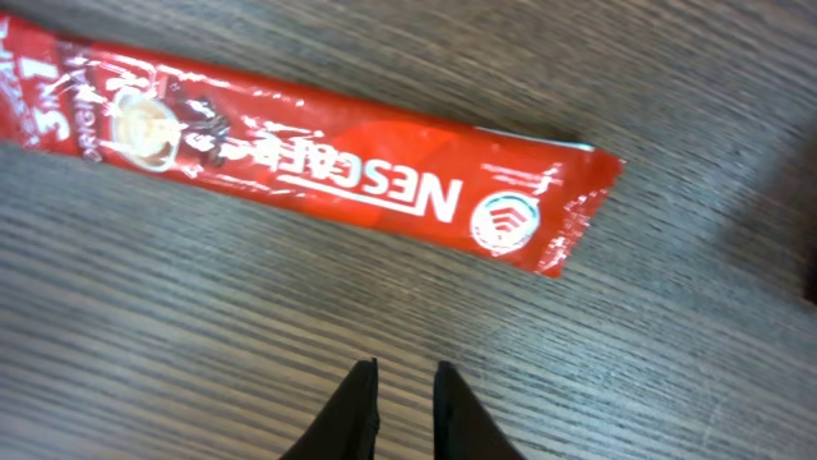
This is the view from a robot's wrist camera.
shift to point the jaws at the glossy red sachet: Left: 1.6 cm / up: 4.6 cm.
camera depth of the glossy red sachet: 9.6 cm.
